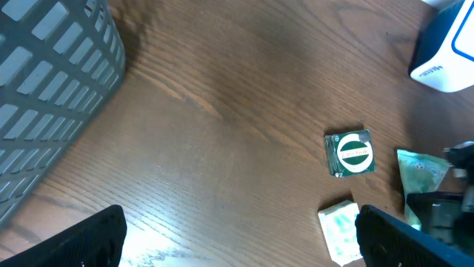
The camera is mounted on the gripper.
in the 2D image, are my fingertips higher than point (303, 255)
yes
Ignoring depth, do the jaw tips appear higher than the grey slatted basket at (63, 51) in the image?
no
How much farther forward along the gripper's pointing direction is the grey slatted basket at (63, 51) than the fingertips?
roughly 4.4 inches
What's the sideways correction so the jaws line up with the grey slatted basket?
5.0 inches to the left
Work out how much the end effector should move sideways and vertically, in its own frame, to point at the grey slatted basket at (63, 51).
5.0 inches to the left, then 2.0 inches up
